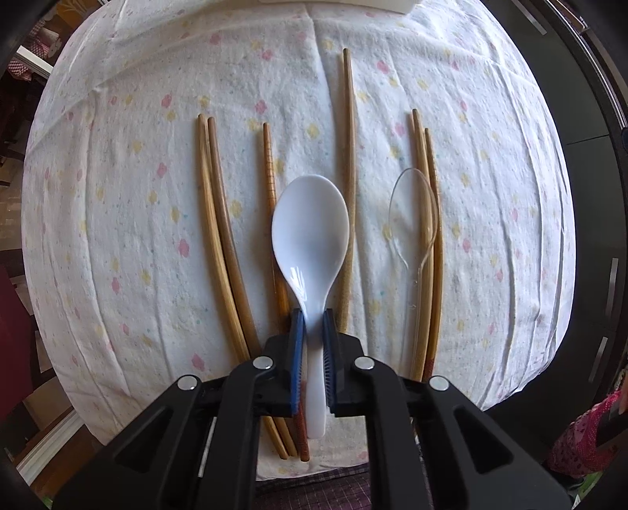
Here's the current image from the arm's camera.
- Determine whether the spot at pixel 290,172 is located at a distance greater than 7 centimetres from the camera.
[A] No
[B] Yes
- B
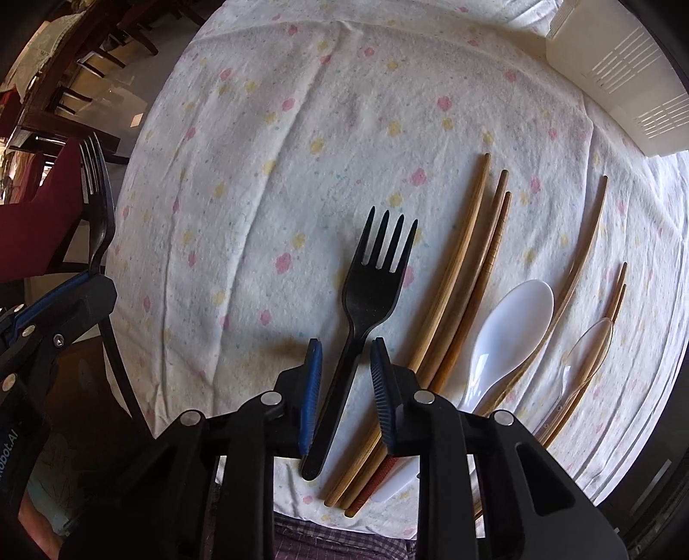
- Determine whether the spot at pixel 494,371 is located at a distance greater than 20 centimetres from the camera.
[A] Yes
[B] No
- B
